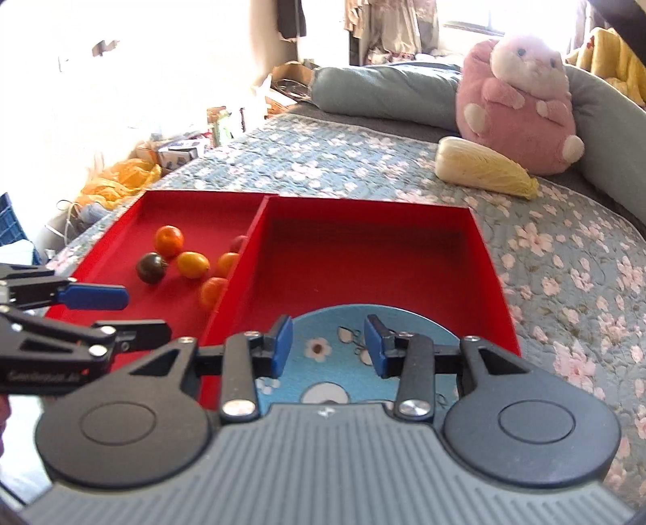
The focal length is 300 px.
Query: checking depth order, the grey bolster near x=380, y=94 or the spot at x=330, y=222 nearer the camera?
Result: spot at x=330, y=222
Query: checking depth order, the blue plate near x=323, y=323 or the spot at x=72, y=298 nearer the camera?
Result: spot at x=72, y=298
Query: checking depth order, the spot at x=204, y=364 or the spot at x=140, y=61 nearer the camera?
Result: spot at x=204, y=364
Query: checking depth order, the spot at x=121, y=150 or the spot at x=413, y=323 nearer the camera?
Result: spot at x=413, y=323
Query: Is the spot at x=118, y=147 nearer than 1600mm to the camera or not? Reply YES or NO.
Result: YES.
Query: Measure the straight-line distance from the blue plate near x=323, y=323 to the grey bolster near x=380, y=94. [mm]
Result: 680
